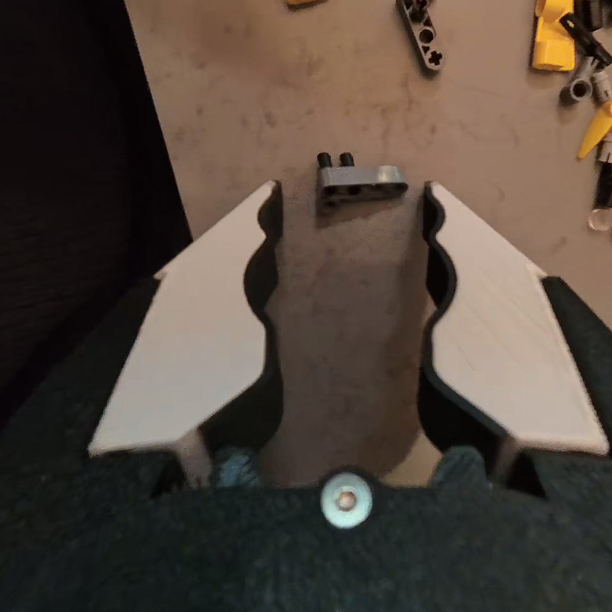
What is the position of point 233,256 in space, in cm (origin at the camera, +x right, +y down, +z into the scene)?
(-1.5, -1.3, 10.1)

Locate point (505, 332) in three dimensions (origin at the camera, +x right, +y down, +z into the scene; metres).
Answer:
(0.038, 0.004, 0.078)

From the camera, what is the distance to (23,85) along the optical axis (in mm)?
177

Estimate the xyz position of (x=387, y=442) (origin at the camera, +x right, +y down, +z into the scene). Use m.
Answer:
(0.034, 0.050, 0.178)

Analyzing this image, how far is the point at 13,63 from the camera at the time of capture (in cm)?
17.3

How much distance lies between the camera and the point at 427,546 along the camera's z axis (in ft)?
0.172

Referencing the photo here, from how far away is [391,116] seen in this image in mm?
143

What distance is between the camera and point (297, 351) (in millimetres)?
173

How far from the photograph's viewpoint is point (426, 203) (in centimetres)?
13.3

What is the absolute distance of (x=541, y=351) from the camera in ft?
0.245

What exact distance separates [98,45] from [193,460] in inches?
8.32

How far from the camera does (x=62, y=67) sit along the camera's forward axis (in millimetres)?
187

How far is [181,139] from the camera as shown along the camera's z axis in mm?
155
